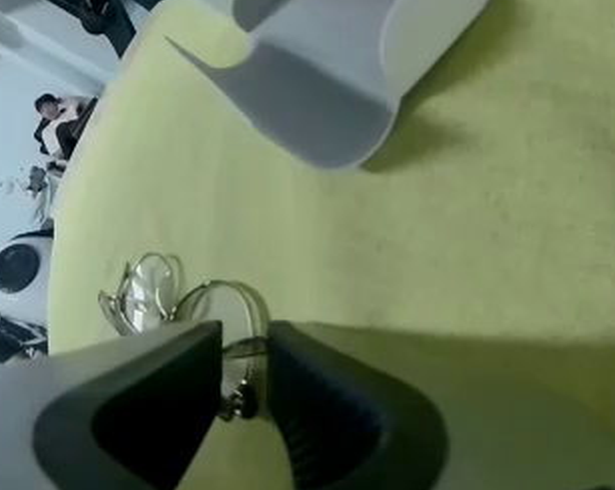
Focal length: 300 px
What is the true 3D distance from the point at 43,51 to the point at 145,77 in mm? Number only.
2551

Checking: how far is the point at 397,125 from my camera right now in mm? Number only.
108

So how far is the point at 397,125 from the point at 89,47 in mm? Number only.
2419

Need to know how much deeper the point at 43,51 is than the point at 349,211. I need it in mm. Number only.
1413

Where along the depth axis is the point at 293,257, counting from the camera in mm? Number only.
125

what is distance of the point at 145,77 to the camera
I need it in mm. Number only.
390

